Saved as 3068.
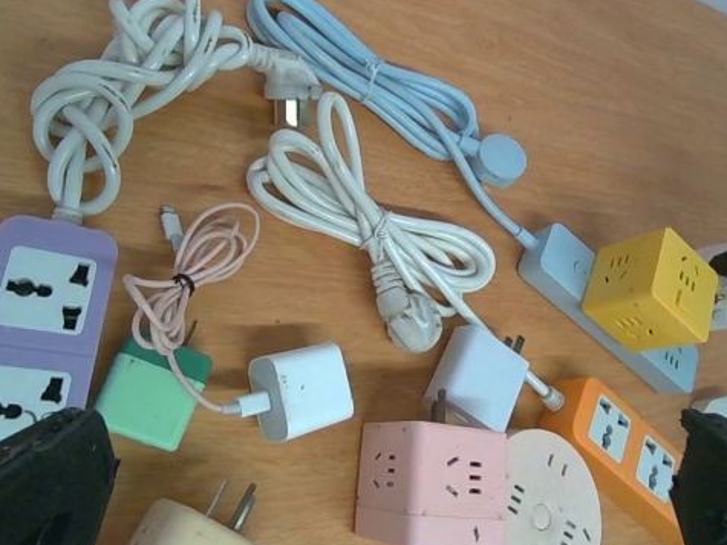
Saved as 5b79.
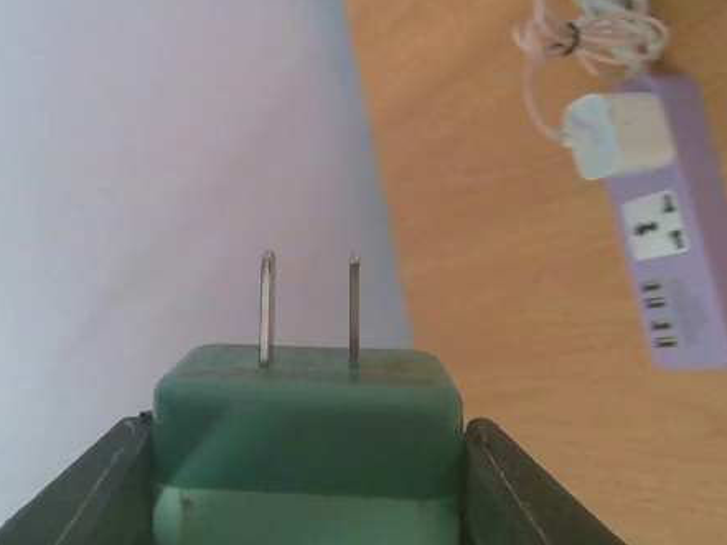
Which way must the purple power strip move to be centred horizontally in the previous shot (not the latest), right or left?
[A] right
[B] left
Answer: A
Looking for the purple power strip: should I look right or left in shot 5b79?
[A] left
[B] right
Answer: B
